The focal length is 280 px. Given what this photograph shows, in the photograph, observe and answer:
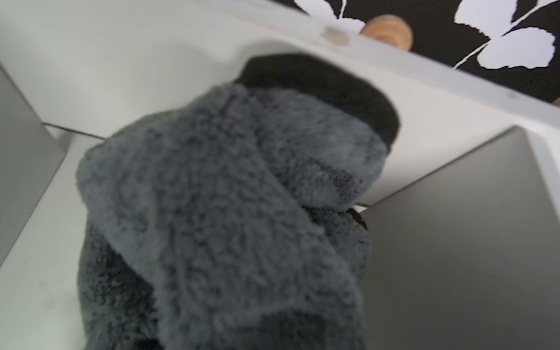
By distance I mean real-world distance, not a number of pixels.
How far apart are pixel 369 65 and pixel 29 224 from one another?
16.5 centimetres

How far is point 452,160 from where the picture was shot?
11.2cm

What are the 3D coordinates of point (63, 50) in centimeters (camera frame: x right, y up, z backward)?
(-7.4, 4.0, -9.3)

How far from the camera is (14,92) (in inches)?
4.46

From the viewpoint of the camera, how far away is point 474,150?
10.4cm

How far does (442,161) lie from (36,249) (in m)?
0.18

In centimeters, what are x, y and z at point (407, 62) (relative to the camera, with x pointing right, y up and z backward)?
(4.0, 3.3, -8.5)

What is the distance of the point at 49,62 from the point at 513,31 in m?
0.43

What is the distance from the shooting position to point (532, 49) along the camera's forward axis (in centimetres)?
32.9

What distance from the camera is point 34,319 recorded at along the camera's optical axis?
0.403 feet

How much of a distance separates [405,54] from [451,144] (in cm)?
3.9

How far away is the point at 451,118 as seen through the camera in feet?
0.31

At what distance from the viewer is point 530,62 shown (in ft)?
1.14

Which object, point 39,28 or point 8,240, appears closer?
point 39,28

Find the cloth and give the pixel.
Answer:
[235,225]

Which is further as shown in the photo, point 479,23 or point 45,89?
point 479,23

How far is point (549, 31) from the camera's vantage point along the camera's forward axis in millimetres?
308

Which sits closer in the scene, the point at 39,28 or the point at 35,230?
the point at 39,28
